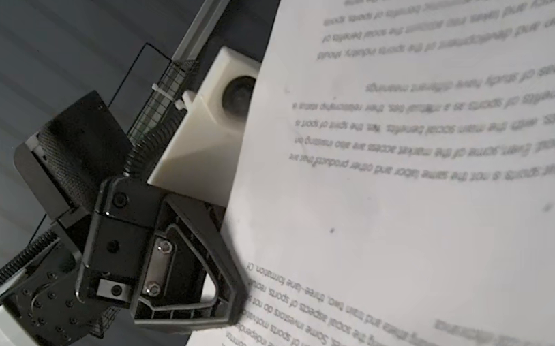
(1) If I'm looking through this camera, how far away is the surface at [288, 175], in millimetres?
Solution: The camera is 181 millimetres from the surface at [288, 175].
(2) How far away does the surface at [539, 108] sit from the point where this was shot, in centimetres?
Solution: The camera is 10.8 centimetres from the surface at [539, 108].
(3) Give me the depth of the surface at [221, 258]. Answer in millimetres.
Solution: Close to 187 millimetres.
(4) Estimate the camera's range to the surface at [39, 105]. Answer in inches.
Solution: Its depth is about 27.3 inches.
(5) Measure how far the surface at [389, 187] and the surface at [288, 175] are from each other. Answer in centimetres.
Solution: Approximately 5.4 centimetres.
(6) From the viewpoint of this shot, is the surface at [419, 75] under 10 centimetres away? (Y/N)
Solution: N
